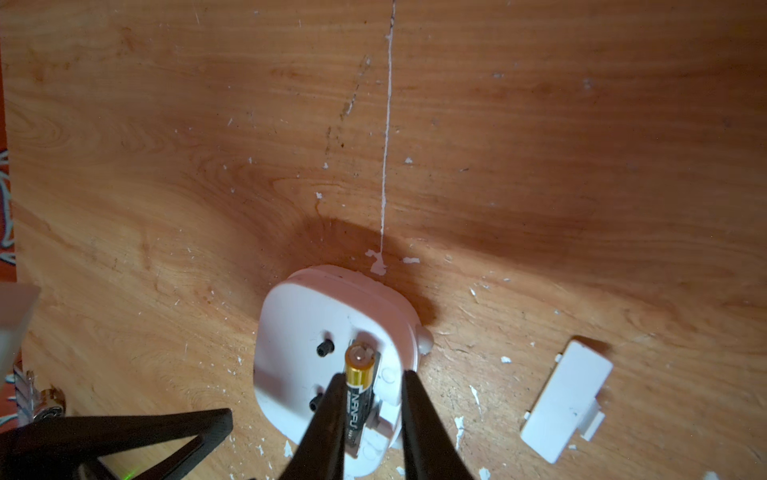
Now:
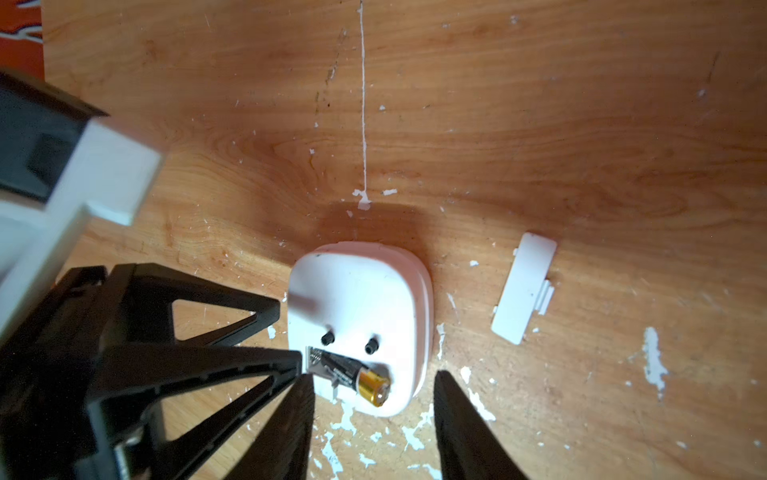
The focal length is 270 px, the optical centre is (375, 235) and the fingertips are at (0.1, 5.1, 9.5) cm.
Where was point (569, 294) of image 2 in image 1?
[618, 417]
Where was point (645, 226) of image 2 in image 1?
[723, 360]
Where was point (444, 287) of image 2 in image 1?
[467, 379]
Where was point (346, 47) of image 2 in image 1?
[369, 80]
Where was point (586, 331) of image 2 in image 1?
[633, 460]
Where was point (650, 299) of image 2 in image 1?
[716, 441]
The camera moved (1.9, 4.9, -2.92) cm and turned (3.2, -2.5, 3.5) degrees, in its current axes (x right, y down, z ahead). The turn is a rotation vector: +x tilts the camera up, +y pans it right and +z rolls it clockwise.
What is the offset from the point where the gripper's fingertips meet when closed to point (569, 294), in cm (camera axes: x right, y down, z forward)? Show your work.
In image 1: (618, 417)
Lens distortion: small
Without the rotation = (618, 417) rotated by (-3.2, 2.5, -3.5) degrees = (663, 431)
Disparity in y = 431 - 294 = 137 px
Pixels from centre = 431 - 235 = 196 px
Depth = (focal length · move down - pixels from centre · move ahead) / disparity = (270 · 4.9 - 196 · (-2.92)) / 137 = (1323 - (-572.32)) / 137 = 1895.32 / 137 = 13.8 cm
Right of the camera ≈ 9.9 cm
Down from the camera ≈ 2.8 cm
Offset = (right, down, depth) - fingertips = (9.9, 2.8, 13.8) - (0.1, 5.1, 9.5) = (9.8, -2.3, 4.3) cm
Would the fingertips close on that exact spot? no
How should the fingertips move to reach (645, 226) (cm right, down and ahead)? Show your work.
In image 1: (723, 360)
Lens distortion: small
Without the rotation = (723, 360) rotated by (-3.2, 2.5, -3.5) degrees = (775, 363)
Disparity in y = 363 - 226 = 137 px
Pixels from centre = 363 - 235 = 128 px
Depth = (focal length · move down - pixels from centre · move ahead) / disparity = (270 · 4.9 - 128 · (-2.92)) / 137 = (1323 - (-373.76)) / 137 = 1696.76 / 137 = 12.4 cm
Right of the camera = (x - centre x) · depth / focal length = (645 - 375) · 12.4 / 270 = 12.4 cm
Down from the camera = (y - centre y) · depth / focal length = (226 - 235) · 12.4 / 270 = -0.4 cm
Offset = (right, down, depth) - fingertips = (12.4, -0.4, 12.4) - (0.1, 5.1, 9.5) = (12.3, -5.5, 2.9) cm
Would the fingertips close on that exact spot? no
